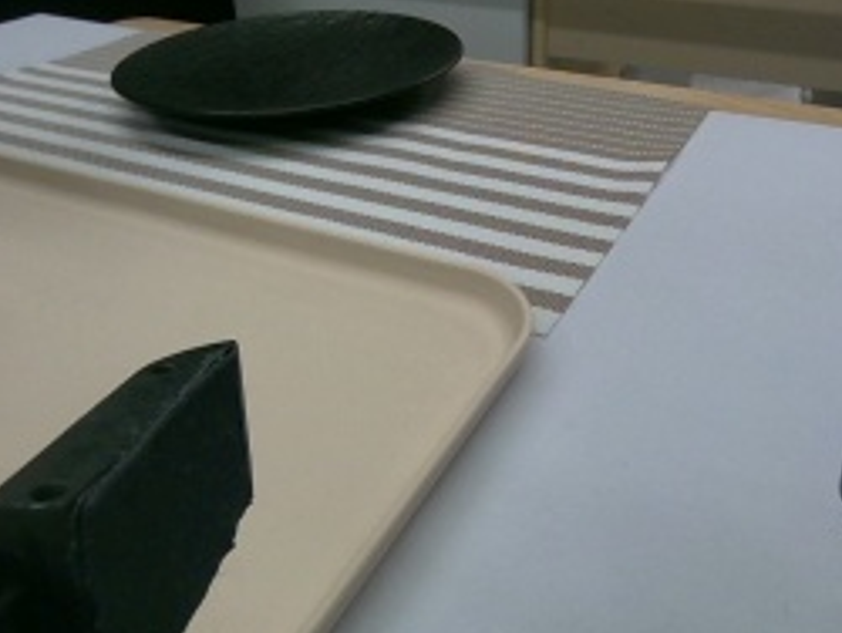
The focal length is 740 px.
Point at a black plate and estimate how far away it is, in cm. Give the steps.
Position in the image: (298, 65)
Opposite edges: (113, 87), (460, 44)
Span in the image = √((460 − 113)² + (87 − 44)²) = 350 px
True span ≈ 20.3 cm
Distance from the camera = focal length × true span / span in the image = 740 × 20.3 / 350 = 42.9 cm
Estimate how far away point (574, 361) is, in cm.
23.7
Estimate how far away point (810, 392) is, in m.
0.224
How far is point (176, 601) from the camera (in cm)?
7.6
